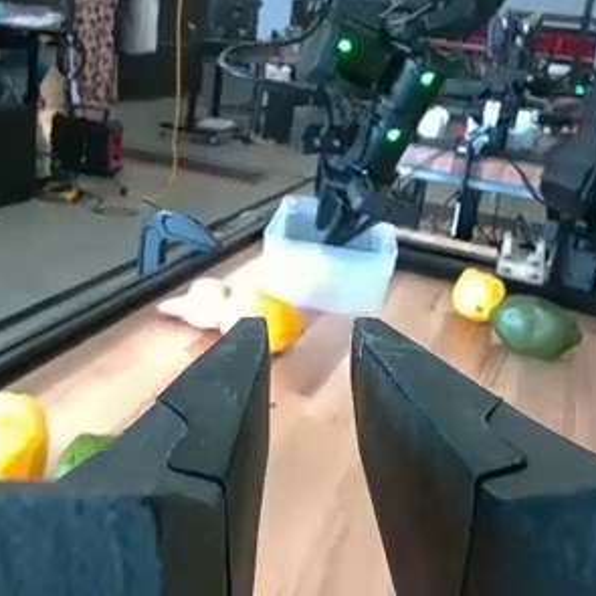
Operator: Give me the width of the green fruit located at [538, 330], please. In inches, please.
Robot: 2.0 inches
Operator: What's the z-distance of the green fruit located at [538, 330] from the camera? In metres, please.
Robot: 0.563 metres
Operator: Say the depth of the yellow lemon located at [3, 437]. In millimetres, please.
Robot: 324 millimetres
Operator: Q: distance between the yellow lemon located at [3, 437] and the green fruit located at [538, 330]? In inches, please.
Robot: 17.3 inches
